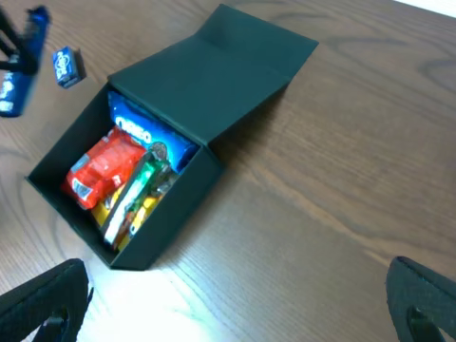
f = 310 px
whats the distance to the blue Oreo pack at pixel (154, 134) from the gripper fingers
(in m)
About 0.331 meters.
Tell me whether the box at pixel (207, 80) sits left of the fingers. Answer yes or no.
Yes.
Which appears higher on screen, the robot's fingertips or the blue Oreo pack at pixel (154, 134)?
The blue Oreo pack at pixel (154, 134).
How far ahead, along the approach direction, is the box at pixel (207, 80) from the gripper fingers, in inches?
Approximately 15.4 inches.
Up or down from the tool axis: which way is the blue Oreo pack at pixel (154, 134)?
Down.
